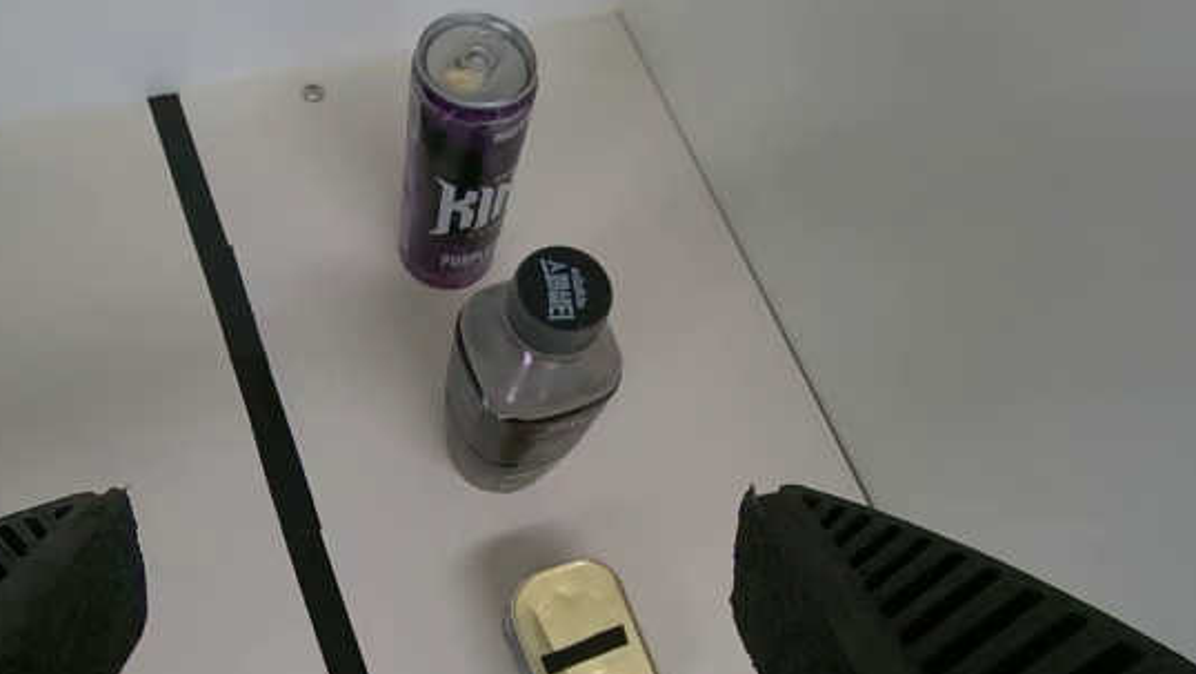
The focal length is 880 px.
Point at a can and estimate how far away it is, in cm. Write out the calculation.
Pixel: (472, 63)
Edge pixels: (408, 147), (519, 155)
Apparent span = √((519 − 408)² + (155 − 147)²) = 111 px
Actual span ≈ 5.3 cm
Depth = focal length × actual span ÷ apparent span = 880 × 5.3 ÷ 111 = 42.0 cm
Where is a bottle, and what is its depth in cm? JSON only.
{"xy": [536, 368], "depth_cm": 35.5}
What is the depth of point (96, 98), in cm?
51.7
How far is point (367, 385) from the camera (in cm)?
48.9
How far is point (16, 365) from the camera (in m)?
0.462
